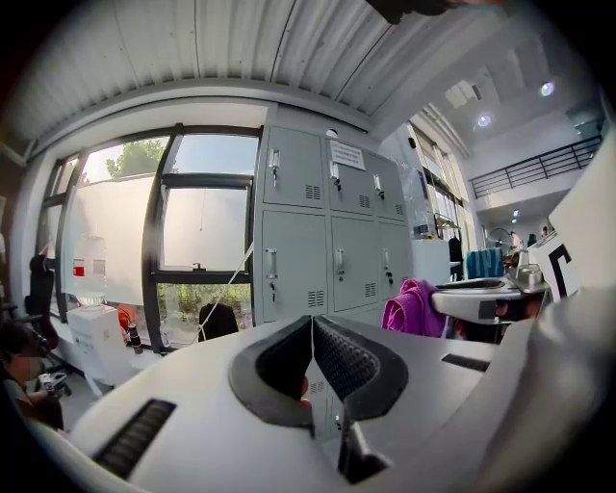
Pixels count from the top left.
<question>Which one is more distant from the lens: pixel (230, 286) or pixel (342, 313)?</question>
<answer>When pixel (230, 286) and pixel (342, 313) are compared by camera distance, the farther is pixel (230, 286).</answer>
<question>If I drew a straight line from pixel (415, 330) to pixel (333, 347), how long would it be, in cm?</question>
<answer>The Euclidean distance from pixel (415, 330) to pixel (333, 347) measures 14.1 centimeters.</answer>
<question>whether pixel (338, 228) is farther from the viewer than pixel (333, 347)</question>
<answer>yes</answer>
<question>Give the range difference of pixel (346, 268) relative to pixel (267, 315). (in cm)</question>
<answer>Pixel (346, 268) sits deeper in the scene than pixel (267, 315), by 13.5 centimeters.</answer>
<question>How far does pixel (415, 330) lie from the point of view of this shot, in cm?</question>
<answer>The photo places pixel (415, 330) at a depth of 14.3 centimeters.</answer>
